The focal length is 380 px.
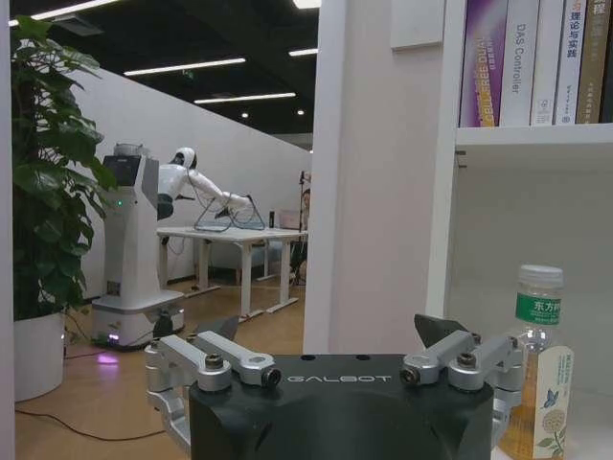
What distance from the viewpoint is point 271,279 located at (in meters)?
4.774

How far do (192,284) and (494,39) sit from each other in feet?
14.076

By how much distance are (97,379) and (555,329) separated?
7.419 feet

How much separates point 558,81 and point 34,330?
2173mm

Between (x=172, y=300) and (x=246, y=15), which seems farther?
(x=246, y=15)

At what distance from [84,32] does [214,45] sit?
1.909 metres

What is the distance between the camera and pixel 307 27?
18.604ft

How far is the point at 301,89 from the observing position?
6.428 metres

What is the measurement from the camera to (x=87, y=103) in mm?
3387

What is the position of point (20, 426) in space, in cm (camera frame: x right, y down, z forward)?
(-121.4, 82.4, 161.2)

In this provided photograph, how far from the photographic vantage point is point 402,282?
0.661 m

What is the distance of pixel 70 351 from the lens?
239.3 cm

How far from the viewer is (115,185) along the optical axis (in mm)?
2128

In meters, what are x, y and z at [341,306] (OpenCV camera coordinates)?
(0.069, 0.135, 0.710)

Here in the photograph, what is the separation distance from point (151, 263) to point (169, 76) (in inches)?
224.37

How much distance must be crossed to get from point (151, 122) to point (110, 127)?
1.622ft

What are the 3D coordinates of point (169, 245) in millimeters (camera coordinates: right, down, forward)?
(-1386, 115, 3851)

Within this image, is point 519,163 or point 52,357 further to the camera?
point 52,357

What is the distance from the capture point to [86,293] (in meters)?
3.394

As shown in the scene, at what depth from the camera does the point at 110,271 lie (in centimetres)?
241.3

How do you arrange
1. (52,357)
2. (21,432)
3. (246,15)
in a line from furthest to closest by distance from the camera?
(246,15) > (52,357) > (21,432)

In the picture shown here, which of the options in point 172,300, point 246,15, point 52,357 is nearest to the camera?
point 52,357
